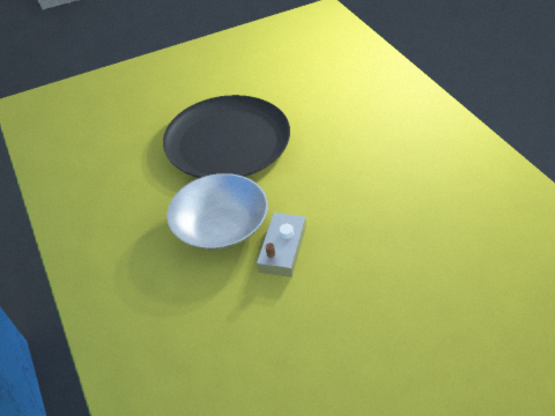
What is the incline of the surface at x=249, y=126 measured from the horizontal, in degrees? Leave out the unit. 0
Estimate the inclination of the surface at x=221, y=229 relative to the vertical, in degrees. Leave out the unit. 90
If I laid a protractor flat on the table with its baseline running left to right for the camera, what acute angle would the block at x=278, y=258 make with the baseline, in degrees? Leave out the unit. 76
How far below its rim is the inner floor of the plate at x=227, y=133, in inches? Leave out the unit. 0.8
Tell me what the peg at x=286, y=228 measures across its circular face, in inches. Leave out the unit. 0.9
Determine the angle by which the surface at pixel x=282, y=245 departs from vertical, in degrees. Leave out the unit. 90
